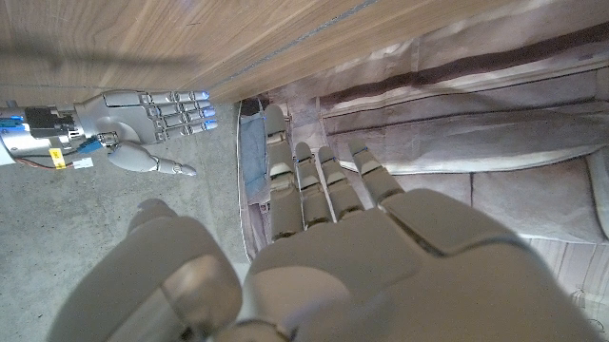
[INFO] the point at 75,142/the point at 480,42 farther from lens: point at 480,42
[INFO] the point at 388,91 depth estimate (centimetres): 54.9
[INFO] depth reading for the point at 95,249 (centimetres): 69.9
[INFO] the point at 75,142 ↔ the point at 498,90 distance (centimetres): 75.1
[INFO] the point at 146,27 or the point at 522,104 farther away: point at 522,104
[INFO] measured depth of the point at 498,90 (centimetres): 43.7
